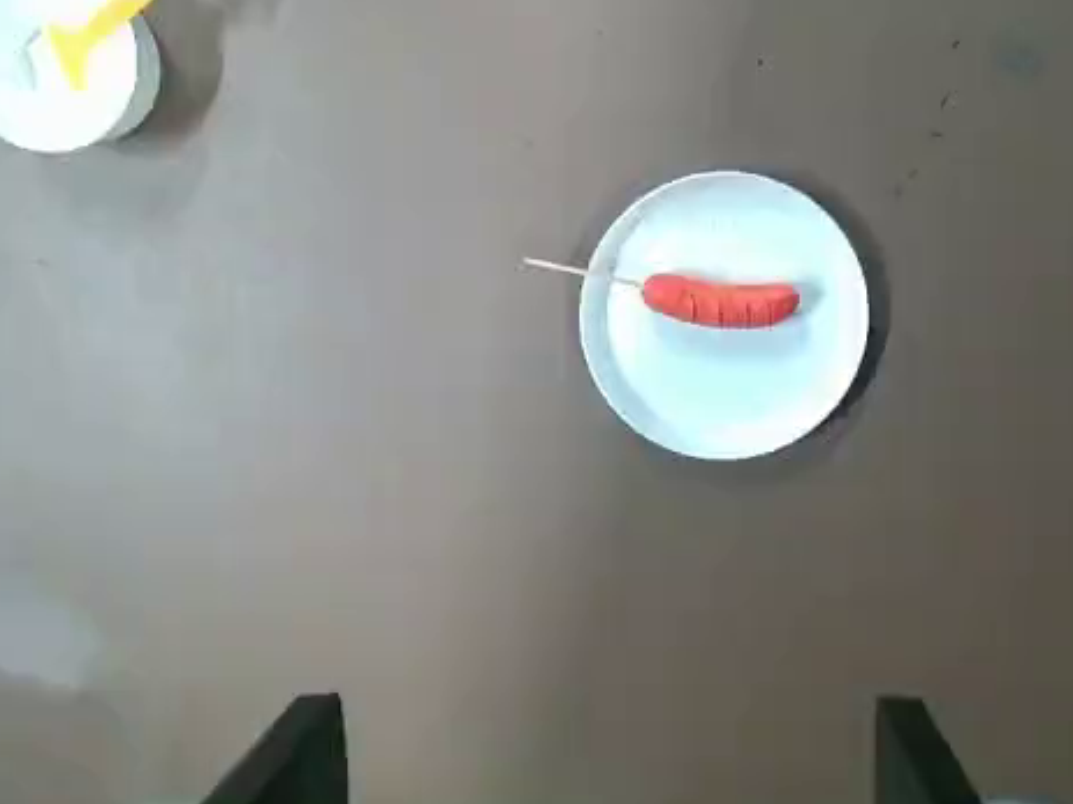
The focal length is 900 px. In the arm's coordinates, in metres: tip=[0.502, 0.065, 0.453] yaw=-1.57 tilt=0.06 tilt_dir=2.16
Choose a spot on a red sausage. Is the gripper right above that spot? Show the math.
Red sausage: at (691, 300)
Going straight down, the gripper lands at: (686, 374)
Gap right in the image ≈ 0.004 m
Gap up in the image ≈ 0.050 m
Image right, in the arm's axes = (cos(yaw), sin(yaw)) = (cos(-1.57), sin(-1.57)) = (0.001, -1.000)
Image up, in the arm's axes = (-sin(yaw), cos(yaw)) = (1.000, 0.001)
Move = gap right × image right + gap up × image up = 0.004 × (0.001, -1.000) + 0.050 × (1.000, 0.001) = (0.050, -0.004) m
Goal = tip + move = (0.502, 0.065) + (0.050, -0.004) = (0.552, 0.061) m
Distance to move = √(0.050² + (-0.004)²) = 0.050 m
Lined up (within 0.02 m)? 0.050 ≥ 0.02, so no
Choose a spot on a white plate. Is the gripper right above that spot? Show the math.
White plate: at (705, 392)
Going straight down, the gripper lands at: (686, 374)
Gap right in the image ≈ 0.013 m
Gap up in the image ≈ -0.012 m
Image right, in the arm's axes = (cos(yaw), sin(yaw)) = (cos(-1.57), sin(-1.57)) = (0.001, -1.000)
Image up, in the arm's axes = (-sin(yaw), cos(yaw)) = (1.000, 0.001)
Move = gap right × image right + gap up × image up = 0.013 × (0.001, -1.000) + (-0.012) × (1.000, 0.001) = (-0.012, -0.013) m
Goal = tip + move = (0.502, 0.065) + (-0.012, -0.013) = (0.490, 0.052) m
Distance to move = √((-0.012)² + (-0.013)²) = 0.018 m
Lined up (within 0.02 m)? 0.018 < 0.02, so yes
